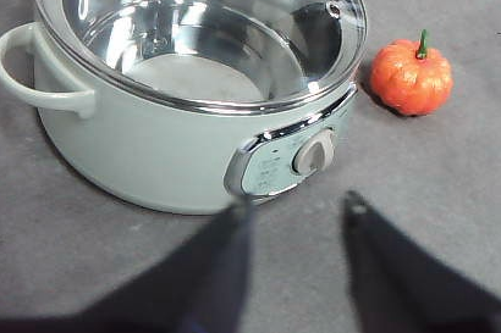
Question: If you subtract the horizontal image position of the orange pumpkin from that of the knob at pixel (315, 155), measured from the left edge, is the result positive?
[a] no
[b] yes
Answer: a

Question: Suppose the orange pumpkin gets the label 'smaller item' and the knob gets 'larger item'. Is that labeling mistaken?
[a] no
[b] yes
Answer: b

Question: With col = 1 - int(2 * x / width), which index would the orange pumpkin get, column 0 or column 1?
[a] column 0
[b] column 1
Answer: a

Question: If I'm setting the knob down, will it need more room than the orange pumpkin?
[a] yes
[b] no
Answer: b

